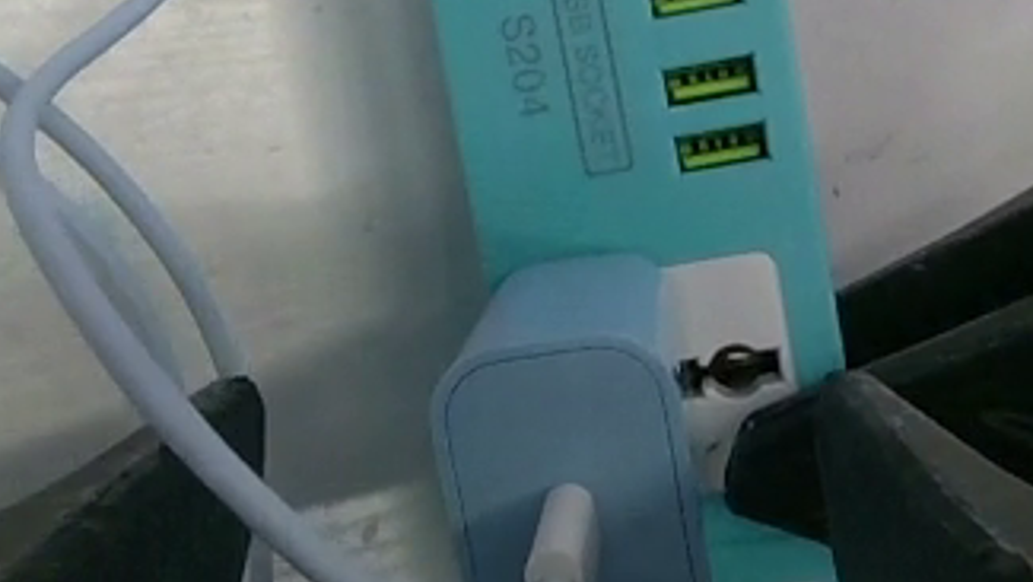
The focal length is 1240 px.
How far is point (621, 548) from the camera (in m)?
0.140
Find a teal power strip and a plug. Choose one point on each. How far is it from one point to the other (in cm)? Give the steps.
Teal power strip: at (615, 39), depth ≈ 16.5 cm
Plug: at (560, 405), depth ≈ 13.7 cm
Offset across the image ≈ 4.4 cm
Depth offset = 16.5 - 13.7 = 2.8 cm
Total distance = √(offset across the image² + depth offset²) = √(4.4² + 2.8²) = 5.2 cm
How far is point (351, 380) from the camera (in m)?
0.190
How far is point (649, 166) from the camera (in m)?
0.168
